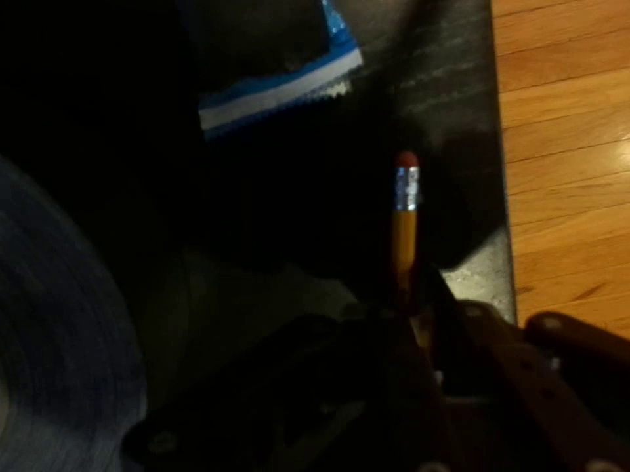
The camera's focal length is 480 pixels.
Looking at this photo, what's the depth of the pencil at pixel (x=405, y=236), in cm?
Approximately 15.7cm
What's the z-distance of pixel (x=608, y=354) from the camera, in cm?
Approximately 10.8cm
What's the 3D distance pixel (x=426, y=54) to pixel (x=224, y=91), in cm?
Approximately 6.3cm
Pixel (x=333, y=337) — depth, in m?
Approximately 0.119m
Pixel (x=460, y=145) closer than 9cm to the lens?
Nope
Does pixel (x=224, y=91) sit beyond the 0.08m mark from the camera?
Yep
